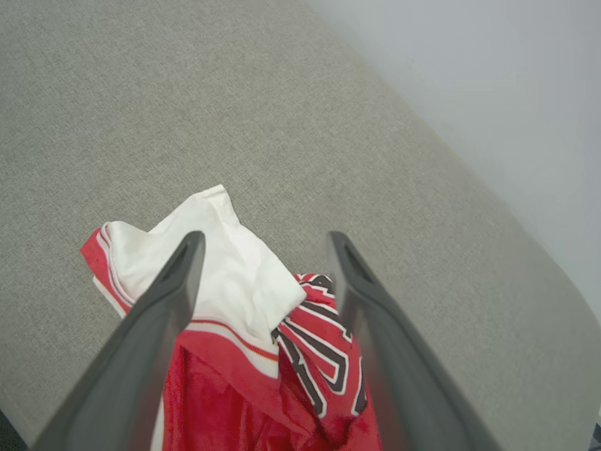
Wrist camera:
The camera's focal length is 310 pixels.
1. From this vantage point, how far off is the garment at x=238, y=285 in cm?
20.1
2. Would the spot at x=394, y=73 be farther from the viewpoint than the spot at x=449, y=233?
Yes
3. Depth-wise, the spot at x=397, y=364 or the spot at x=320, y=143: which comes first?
spot at x=397, y=364
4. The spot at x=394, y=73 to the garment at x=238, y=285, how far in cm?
54.5
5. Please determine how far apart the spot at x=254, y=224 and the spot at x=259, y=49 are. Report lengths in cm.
20.9
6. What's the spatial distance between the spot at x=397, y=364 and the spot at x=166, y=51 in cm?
33.8
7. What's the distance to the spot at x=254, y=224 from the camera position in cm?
26.4
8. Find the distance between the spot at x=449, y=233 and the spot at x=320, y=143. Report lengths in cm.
17.1
